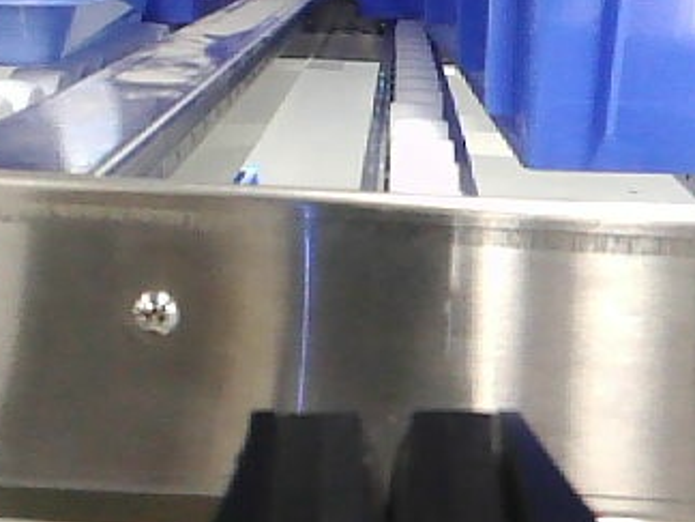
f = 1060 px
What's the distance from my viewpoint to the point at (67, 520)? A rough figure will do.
9 inches.

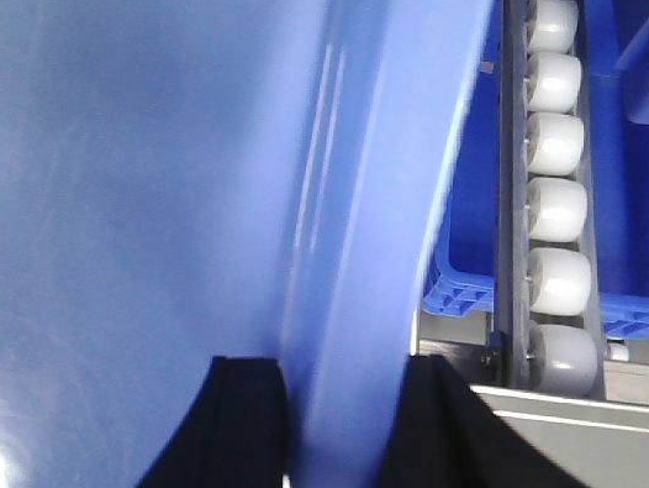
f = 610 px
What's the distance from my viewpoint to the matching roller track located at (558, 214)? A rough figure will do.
11 inches.

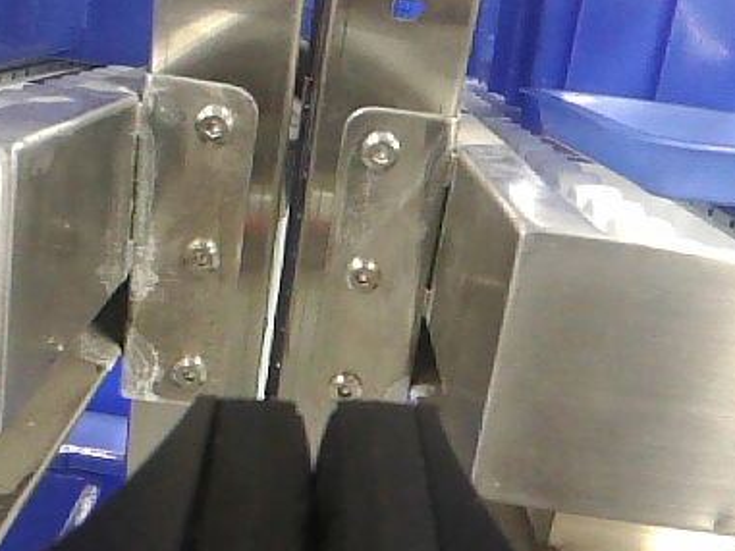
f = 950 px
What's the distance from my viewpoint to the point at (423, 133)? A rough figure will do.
13 inches.

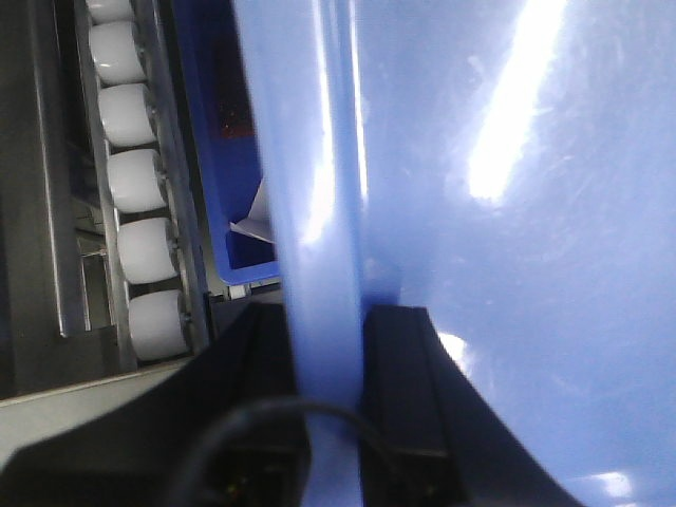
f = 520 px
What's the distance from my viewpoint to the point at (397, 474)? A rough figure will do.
3 inches.

